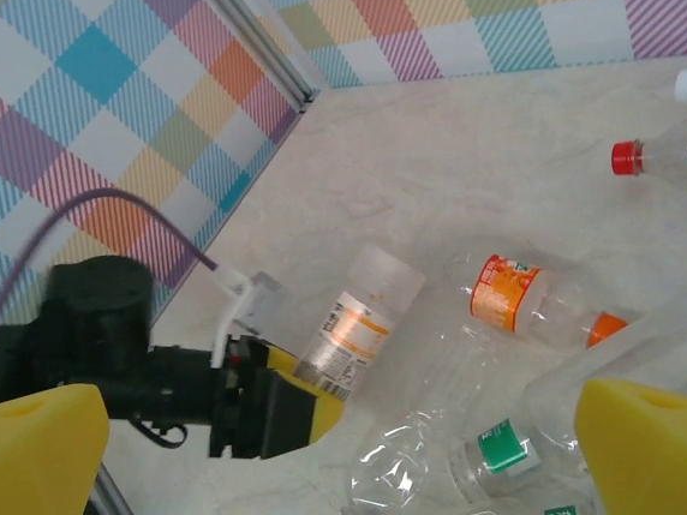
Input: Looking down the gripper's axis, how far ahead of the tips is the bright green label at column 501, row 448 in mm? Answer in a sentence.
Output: The bright green label at column 501, row 448 is 155mm ahead.
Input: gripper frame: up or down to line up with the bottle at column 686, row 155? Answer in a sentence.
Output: You'd move down.
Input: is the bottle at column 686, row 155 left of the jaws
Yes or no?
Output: no
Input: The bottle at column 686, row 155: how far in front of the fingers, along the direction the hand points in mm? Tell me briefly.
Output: 293mm.
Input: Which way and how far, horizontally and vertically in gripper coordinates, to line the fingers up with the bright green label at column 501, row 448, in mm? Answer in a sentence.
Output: Move 114mm right and 205mm down.
